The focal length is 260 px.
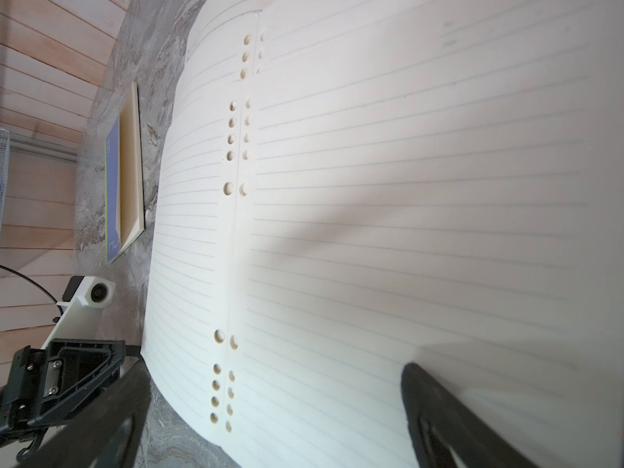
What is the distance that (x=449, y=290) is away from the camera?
99 millimetres

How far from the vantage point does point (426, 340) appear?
103 mm

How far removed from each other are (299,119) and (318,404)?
129 millimetres

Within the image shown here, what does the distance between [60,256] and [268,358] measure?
2.660ft

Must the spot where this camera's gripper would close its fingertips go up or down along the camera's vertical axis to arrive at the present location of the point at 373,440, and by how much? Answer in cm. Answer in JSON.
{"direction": "down", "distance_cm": 2.9}

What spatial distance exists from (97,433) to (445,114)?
0.137m

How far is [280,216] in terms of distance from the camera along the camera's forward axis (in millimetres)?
134

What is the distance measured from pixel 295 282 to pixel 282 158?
60mm

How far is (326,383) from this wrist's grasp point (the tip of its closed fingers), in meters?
0.037

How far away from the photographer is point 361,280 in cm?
11.5

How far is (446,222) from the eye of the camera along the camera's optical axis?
0.097 m

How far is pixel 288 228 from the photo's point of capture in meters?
0.131

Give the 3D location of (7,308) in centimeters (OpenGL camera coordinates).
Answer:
(-69.7, -16.0, -51.5)

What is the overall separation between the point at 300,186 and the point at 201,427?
0.160 metres

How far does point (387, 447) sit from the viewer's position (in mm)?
108

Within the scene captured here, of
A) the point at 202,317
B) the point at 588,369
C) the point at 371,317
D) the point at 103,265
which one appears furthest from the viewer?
the point at 103,265

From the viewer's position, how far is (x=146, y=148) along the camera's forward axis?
1.038 ft

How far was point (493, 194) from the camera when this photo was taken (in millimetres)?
90

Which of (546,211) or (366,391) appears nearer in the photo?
(546,211)

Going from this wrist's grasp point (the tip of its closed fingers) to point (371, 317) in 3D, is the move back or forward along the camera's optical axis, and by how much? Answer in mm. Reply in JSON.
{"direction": "forward", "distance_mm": 19}

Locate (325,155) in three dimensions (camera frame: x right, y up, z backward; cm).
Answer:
(0.5, 3.4, -12.1)

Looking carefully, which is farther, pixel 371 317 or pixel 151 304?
pixel 151 304

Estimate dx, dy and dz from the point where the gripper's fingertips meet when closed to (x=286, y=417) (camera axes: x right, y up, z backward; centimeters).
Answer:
(-0.2, -3.7, -3.8)

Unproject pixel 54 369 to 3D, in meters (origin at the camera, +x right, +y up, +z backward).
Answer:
(-0.235, -0.116, -0.211)

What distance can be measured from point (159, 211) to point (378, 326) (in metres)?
0.214

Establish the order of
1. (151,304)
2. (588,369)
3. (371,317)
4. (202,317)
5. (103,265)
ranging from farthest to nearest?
(103,265) > (151,304) > (202,317) > (371,317) > (588,369)

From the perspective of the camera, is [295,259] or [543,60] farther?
[295,259]
